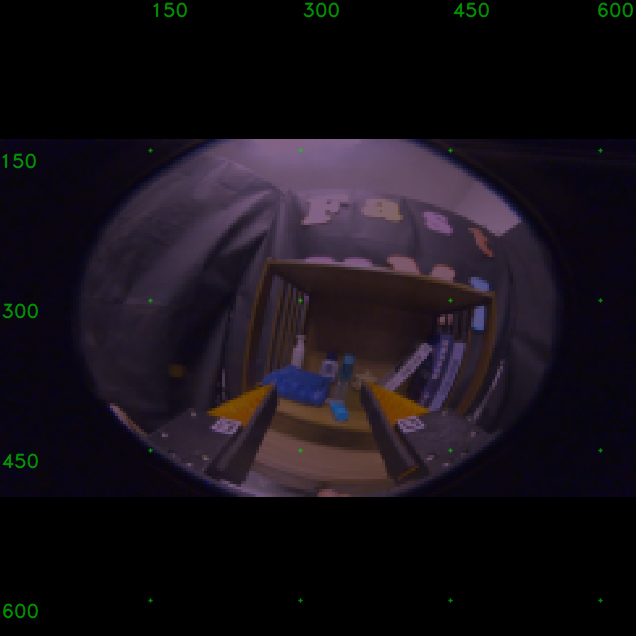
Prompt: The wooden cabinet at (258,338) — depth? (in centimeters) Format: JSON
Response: {"answer_cm": 36.7}

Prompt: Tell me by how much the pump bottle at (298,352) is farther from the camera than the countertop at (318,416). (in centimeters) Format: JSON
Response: {"answer_cm": 24.6}

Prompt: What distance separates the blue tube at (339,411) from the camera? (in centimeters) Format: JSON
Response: {"answer_cm": 31.9}

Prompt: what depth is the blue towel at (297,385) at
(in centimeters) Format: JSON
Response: {"answer_cm": 38.3}

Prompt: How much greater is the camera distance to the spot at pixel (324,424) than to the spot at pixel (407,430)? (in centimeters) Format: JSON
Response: {"answer_cm": 23.3}

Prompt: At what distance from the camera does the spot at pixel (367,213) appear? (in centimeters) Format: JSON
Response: {"answer_cm": 71.5}

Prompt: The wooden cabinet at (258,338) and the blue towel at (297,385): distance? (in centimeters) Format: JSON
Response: {"answer_cm": 16.7}

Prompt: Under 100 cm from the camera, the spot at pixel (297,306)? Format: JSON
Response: {"answer": true}

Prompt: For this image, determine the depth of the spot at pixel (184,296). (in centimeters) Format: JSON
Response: {"answer_cm": 44.5}

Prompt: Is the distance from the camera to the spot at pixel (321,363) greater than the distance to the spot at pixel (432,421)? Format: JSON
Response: {"answer": true}

